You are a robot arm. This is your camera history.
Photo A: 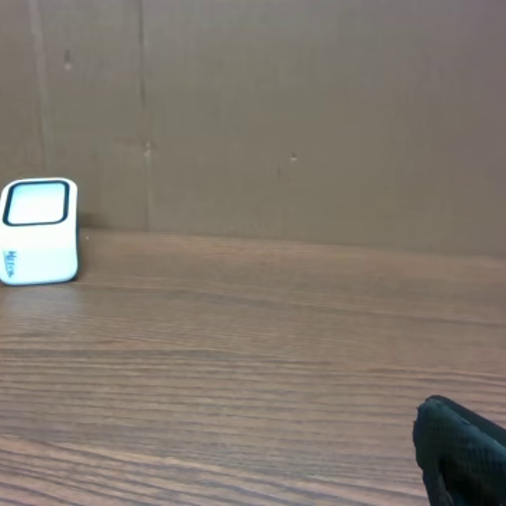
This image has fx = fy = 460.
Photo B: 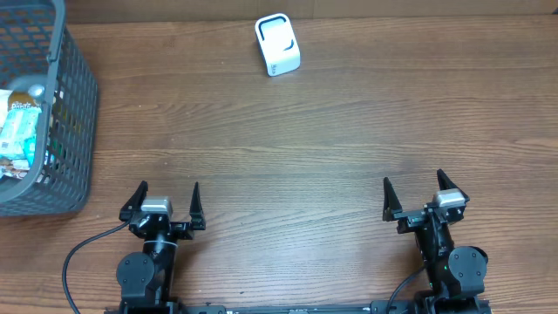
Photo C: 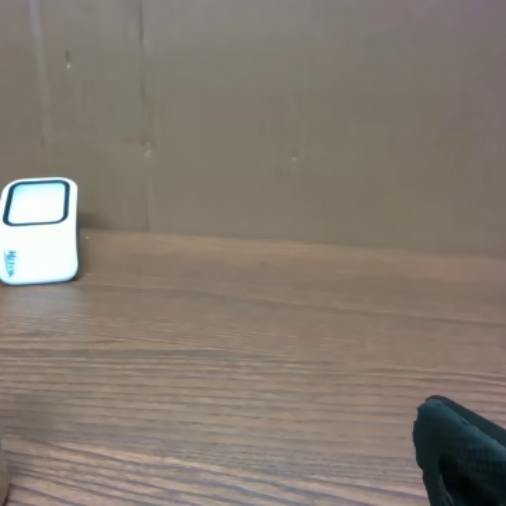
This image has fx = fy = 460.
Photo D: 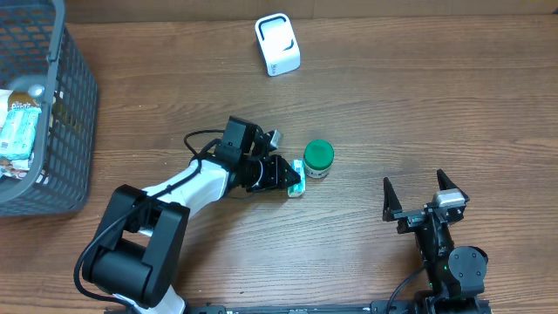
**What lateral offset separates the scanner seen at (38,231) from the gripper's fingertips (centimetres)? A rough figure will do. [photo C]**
left: 18 centimetres

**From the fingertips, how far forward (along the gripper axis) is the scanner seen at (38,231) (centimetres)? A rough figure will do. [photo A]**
~39 centimetres

